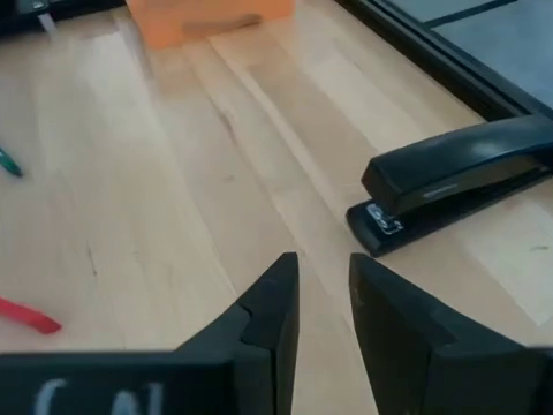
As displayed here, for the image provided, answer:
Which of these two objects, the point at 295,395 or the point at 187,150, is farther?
the point at 187,150

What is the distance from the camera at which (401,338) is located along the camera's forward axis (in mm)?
70

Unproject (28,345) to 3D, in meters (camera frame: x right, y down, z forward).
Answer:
(-0.138, 0.077, 0.214)

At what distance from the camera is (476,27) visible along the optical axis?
6.611ft

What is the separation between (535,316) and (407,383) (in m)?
0.18

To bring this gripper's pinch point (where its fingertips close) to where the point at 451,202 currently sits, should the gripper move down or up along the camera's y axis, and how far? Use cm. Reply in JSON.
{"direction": "up", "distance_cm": 2.1}

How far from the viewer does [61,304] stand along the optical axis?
22.7cm

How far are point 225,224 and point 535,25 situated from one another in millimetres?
2496

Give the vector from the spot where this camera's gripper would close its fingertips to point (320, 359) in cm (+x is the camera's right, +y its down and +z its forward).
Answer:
(0.8, 6.3, 9.0)

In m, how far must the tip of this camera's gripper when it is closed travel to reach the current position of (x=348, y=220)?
0.14

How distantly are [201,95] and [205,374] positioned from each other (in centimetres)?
33.3

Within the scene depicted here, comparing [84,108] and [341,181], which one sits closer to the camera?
[341,181]

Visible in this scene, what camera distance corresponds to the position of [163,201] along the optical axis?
27.0cm

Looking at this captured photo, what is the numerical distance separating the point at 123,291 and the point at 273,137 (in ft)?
0.52

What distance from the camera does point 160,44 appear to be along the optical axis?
39.0 cm

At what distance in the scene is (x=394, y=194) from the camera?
195 millimetres

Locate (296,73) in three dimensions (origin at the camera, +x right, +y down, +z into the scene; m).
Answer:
(0.019, -0.127, 0.352)

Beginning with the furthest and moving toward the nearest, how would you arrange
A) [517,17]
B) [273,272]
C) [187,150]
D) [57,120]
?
[517,17] > [57,120] > [187,150] > [273,272]

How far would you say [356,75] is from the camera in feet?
1.13

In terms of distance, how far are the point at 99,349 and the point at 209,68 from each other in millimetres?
266

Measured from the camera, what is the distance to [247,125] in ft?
1.02

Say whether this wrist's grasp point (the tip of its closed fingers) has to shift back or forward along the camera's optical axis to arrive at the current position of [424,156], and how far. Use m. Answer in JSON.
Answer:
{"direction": "forward", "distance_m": 0.099}

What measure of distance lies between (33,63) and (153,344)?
0.33 metres

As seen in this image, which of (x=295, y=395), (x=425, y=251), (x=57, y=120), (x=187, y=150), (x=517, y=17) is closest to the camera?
(x=295, y=395)

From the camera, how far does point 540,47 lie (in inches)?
73.41

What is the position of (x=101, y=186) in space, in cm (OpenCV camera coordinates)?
(-12.8, -1.6, 28.1)

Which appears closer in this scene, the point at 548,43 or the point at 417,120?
the point at 417,120
